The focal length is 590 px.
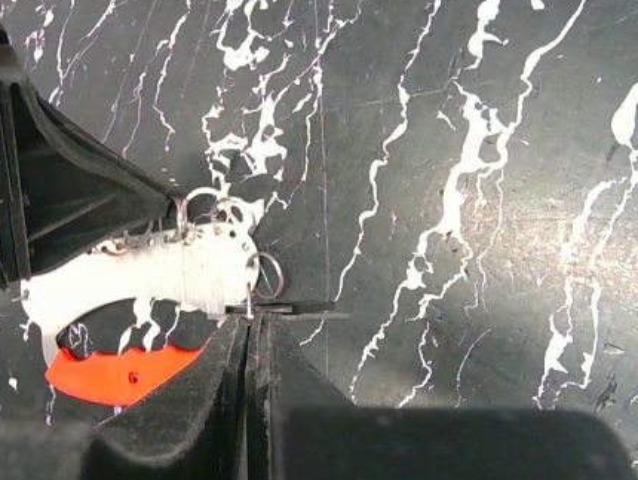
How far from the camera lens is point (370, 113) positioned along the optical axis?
27.7 centimetres

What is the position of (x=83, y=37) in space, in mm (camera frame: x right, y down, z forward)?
(-137, -117, 333)

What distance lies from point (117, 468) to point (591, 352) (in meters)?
0.24

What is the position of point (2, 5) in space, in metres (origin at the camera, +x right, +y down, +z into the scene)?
(-0.199, -0.147, 0.356)

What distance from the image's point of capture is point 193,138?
304 millimetres

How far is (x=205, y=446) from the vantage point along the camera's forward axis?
0.07m

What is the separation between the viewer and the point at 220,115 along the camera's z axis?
0.988 feet

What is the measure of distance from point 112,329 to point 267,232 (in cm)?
10.3

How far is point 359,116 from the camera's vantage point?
279mm

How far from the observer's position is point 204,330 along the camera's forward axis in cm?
29.2

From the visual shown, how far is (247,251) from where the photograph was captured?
28.9 centimetres

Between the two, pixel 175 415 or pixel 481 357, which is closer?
pixel 175 415

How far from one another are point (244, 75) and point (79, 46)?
0.11m

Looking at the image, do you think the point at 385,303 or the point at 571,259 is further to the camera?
the point at 385,303

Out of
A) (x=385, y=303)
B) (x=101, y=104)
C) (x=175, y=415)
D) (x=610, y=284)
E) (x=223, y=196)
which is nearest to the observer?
(x=175, y=415)

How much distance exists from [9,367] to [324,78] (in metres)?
0.24

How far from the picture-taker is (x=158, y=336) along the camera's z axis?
30.0cm

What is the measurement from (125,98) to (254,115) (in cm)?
8.0

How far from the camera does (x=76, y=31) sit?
0.34m

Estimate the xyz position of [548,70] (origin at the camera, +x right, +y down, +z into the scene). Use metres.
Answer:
(0.097, -0.072, 0.256)

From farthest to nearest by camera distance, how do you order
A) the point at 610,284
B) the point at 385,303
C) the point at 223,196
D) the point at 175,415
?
the point at 223,196 → the point at 385,303 → the point at 610,284 → the point at 175,415

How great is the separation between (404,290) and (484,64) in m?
0.11
